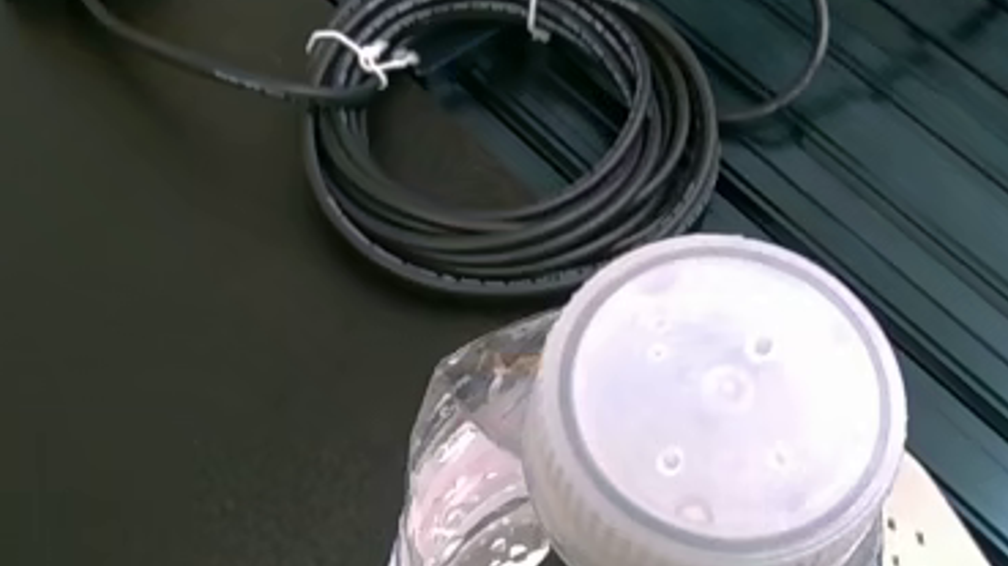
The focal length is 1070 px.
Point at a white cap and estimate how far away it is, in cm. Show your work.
Position in the image: (717, 416)
Edges: (538, 380), (890, 480)
Apparent span = √((890 - 538)² + (480 - 380)²) = 366 px
Actual span ≈ 2.7 cm
Distance = focal length × actual span / apparent span = 1070 × 2.7 / 366 = 7.9 cm
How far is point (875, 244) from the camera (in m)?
0.424
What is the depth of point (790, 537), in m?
0.076
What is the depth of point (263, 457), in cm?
36.8
